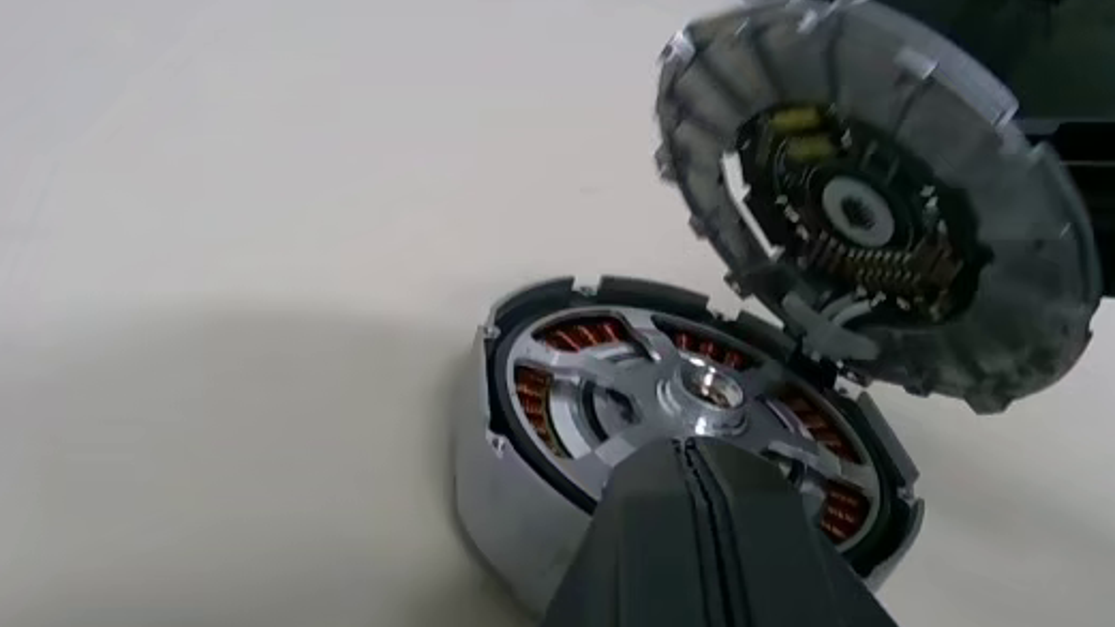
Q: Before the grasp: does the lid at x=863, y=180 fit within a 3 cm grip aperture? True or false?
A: False
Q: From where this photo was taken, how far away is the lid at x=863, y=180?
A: 13.3 cm
